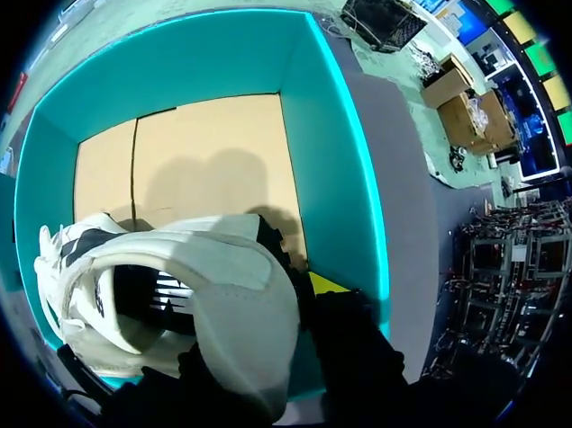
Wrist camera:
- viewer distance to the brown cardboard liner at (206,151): 8.2 in.
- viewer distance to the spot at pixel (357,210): 4.3 in.
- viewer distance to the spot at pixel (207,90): 7.4 in.
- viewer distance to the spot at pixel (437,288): 11.1 in.
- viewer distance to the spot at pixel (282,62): 6.6 in.
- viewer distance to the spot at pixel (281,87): 8.3 in.
